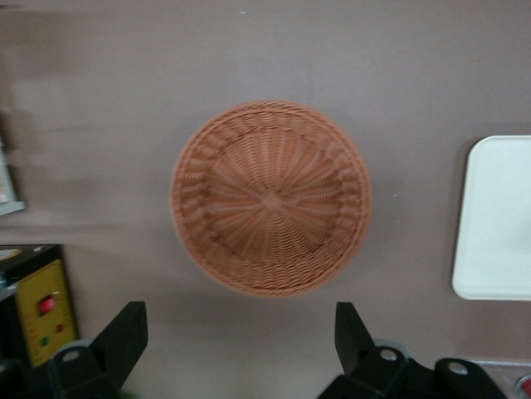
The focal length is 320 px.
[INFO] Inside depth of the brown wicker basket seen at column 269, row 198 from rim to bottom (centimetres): 4.7
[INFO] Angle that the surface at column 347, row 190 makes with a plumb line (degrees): 35
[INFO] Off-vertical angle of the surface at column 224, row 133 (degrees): 36
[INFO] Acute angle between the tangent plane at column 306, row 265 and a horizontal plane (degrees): 58
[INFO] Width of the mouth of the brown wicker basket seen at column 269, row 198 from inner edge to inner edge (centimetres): 27.3
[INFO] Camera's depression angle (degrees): 77
